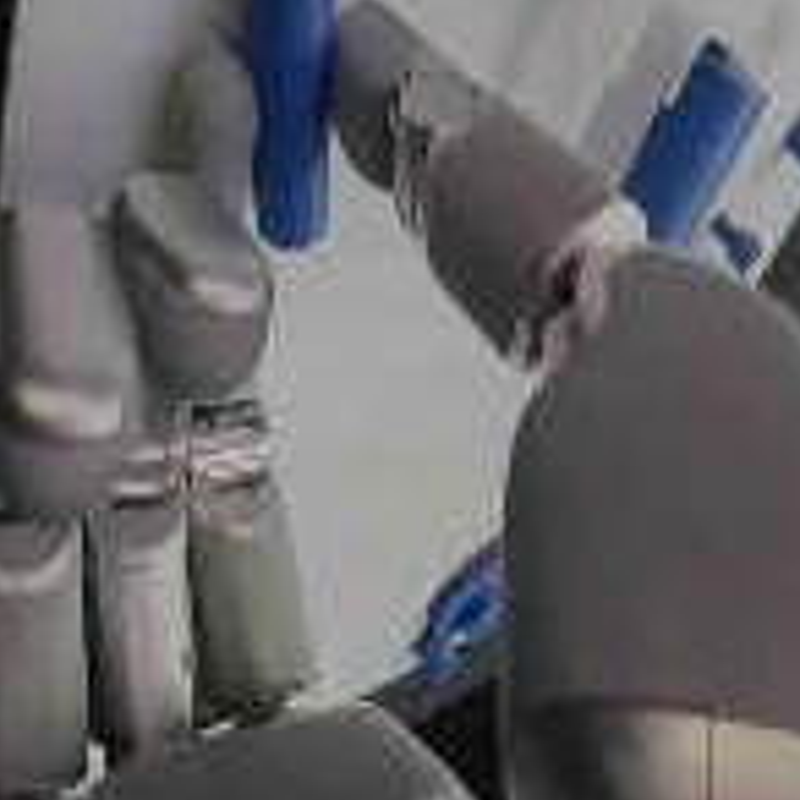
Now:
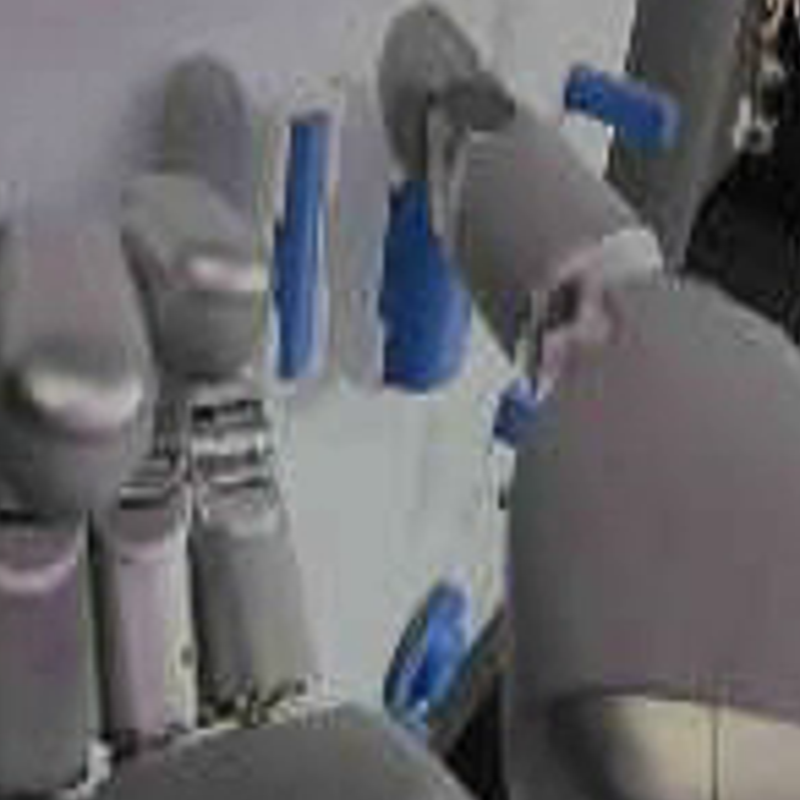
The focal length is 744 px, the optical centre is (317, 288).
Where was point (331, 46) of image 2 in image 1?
out of view
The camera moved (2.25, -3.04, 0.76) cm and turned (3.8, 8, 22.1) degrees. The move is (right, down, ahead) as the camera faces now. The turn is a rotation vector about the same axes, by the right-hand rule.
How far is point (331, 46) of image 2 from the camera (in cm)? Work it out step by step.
In image 1: out of view, so can't triangulate
Depth by eye ≈ 16.3 cm
